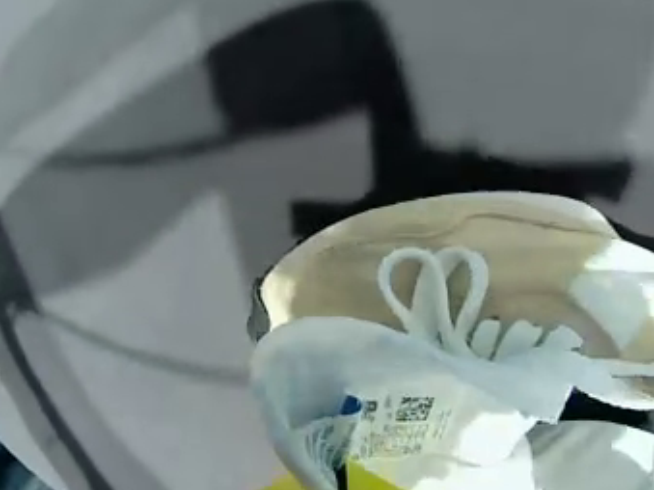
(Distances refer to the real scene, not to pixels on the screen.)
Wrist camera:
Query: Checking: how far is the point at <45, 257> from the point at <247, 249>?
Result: 195 mm
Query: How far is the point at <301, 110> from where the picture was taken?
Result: 190 mm
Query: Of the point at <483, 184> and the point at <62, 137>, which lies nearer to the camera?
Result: the point at <483, 184>
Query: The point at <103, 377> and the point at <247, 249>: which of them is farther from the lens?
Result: the point at <103, 377>
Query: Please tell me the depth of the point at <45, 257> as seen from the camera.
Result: 271 mm
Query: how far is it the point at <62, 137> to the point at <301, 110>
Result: 192 mm
